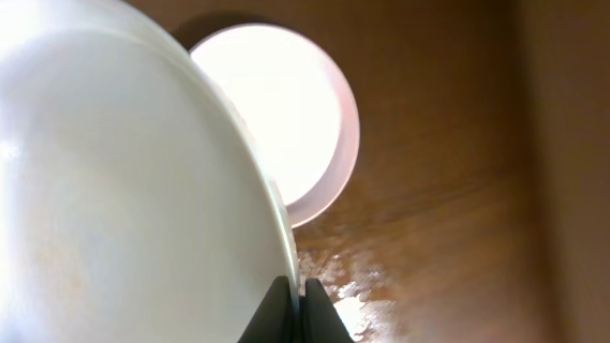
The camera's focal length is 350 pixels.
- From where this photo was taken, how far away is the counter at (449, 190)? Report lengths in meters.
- Roughly 0.437 metres.
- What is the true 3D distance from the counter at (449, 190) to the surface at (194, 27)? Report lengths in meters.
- Roughly 0.344 metres.
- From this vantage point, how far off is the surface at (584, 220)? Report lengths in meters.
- Roughly 0.475 metres.
